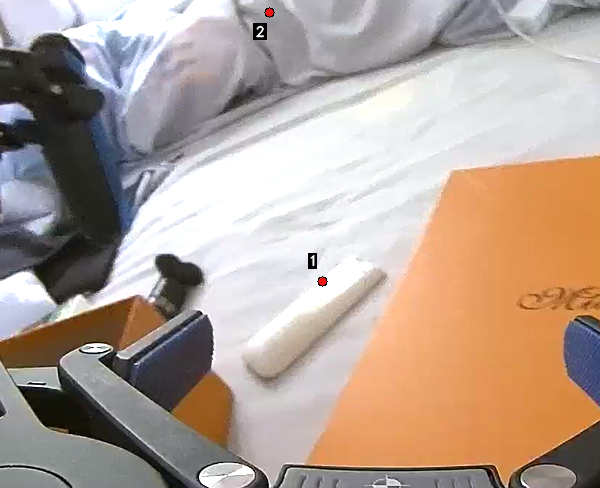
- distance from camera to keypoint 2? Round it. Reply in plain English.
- 83 centimeters from the camera.
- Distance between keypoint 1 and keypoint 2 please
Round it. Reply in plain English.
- Looks like 59 centimeters.
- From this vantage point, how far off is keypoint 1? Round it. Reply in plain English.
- Close to 41 centimeters.
